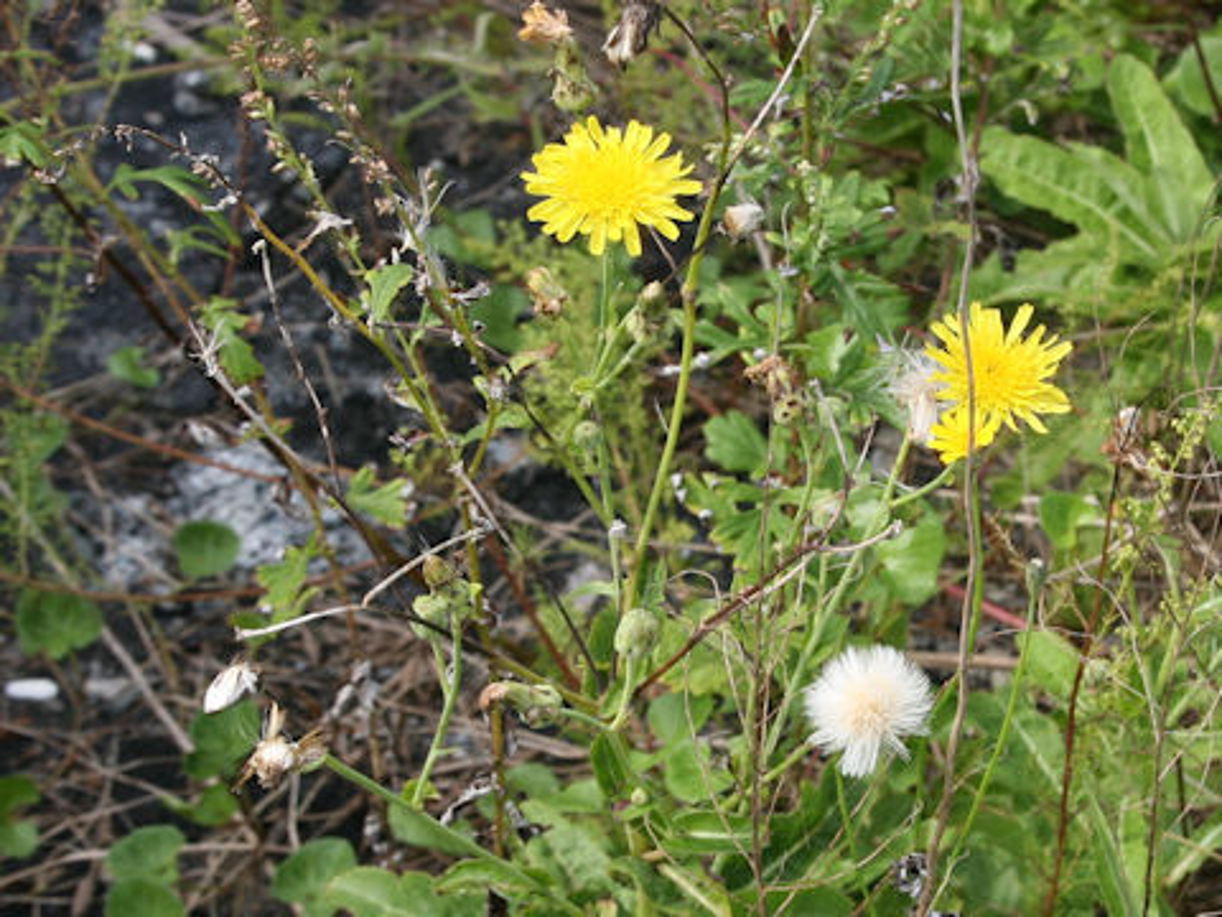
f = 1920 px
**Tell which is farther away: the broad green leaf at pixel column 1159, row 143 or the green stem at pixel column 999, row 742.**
The broad green leaf.

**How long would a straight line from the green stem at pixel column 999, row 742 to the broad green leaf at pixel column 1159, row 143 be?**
297 millimeters.

